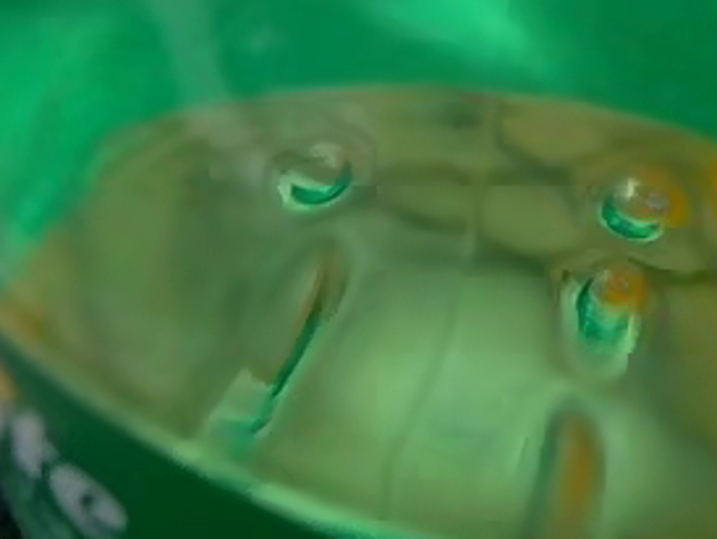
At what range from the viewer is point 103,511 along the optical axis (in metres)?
0.060

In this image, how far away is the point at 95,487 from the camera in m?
0.058

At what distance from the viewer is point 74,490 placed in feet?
0.201

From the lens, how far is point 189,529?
5.5cm

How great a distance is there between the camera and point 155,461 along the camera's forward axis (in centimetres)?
5.1

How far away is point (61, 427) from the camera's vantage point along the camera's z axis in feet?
0.196
